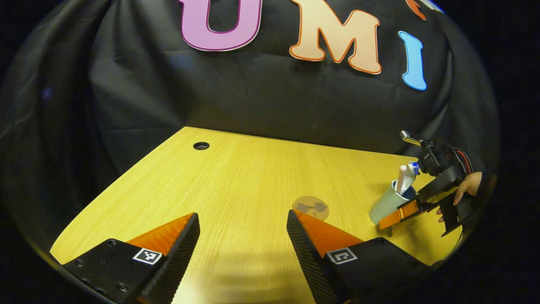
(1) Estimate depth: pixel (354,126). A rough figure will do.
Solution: From the viewpoint of this photo, pixel (354,126) is 0.61 m away.
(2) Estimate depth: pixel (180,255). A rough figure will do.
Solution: From the viewpoint of this photo, pixel (180,255) is 0.08 m away.
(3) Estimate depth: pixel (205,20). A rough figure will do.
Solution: From the viewpoint of this photo, pixel (205,20) is 0.35 m away.
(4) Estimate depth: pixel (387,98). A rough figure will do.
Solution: From the viewpoint of this photo, pixel (387,98) is 0.53 m away.
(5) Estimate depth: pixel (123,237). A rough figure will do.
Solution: From the viewpoint of this photo, pixel (123,237) is 0.18 m away.
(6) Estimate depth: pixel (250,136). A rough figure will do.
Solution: From the viewpoint of this photo, pixel (250,136) is 0.65 m away.
